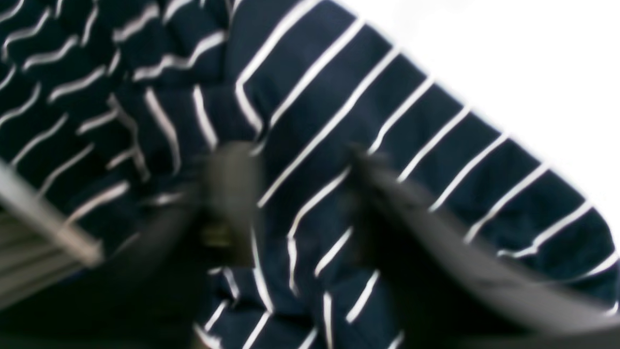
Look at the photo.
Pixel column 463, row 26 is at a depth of 18 cm.
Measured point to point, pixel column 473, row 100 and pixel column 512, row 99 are 2 cm apart.
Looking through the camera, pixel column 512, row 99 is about 18 cm away.
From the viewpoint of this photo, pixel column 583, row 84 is 18 cm away.
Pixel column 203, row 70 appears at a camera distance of 18 cm.
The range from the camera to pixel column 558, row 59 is 18 cm.
